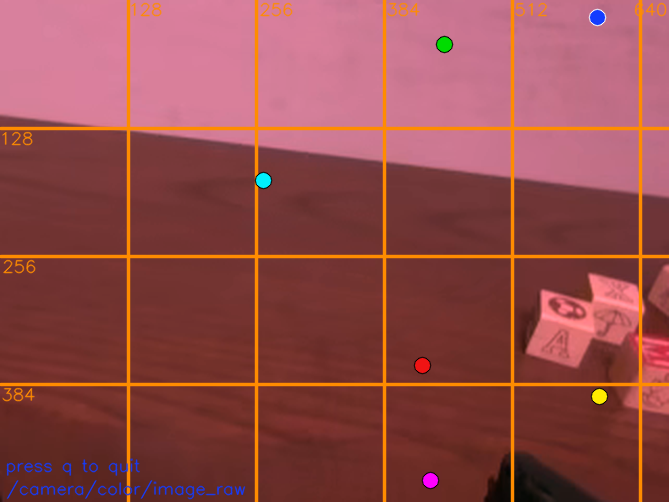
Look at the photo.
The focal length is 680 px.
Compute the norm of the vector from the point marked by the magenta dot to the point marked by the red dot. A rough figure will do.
Estimated: 8 cm.
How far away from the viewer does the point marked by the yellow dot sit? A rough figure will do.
39 cm or so.
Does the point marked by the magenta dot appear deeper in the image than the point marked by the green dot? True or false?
False
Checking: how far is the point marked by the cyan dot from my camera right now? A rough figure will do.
Roughly 55 cm from the viewpoint.
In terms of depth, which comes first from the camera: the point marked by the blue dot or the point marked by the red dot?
the point marked by the red dot
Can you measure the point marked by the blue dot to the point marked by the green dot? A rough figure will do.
Estimated: 12 cm.
